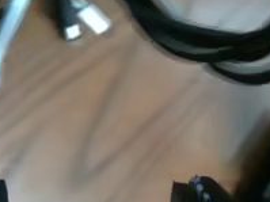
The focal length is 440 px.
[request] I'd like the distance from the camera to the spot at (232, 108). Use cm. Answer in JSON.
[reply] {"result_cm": 41.8}
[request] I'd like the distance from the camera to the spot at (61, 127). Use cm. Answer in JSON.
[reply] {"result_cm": 27.2}
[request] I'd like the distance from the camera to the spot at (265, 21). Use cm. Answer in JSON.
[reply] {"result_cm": 45.0}
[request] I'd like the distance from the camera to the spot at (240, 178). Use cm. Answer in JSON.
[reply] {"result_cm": 44.0}
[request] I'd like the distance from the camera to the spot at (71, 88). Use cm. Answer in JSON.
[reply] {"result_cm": 27.4}
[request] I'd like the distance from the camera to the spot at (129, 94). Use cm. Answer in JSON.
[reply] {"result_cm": 31.4}
